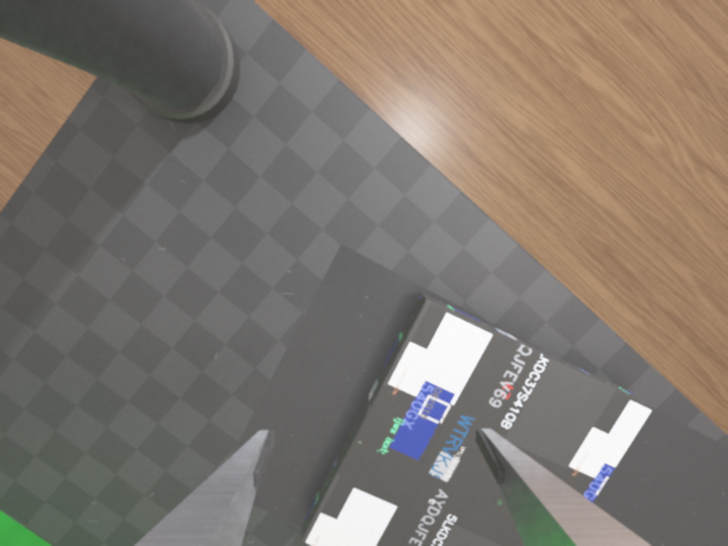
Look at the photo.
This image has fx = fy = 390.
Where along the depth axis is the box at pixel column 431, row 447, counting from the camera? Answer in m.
0.343 m

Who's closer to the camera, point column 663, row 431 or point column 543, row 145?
point column 663, row 431

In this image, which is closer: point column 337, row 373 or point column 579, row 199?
point column 337, row 373

